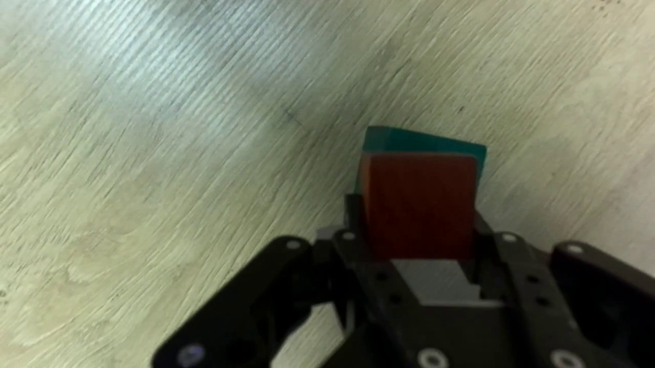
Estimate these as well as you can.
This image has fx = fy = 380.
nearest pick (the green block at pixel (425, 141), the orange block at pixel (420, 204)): orange block
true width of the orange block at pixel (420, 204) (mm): 41
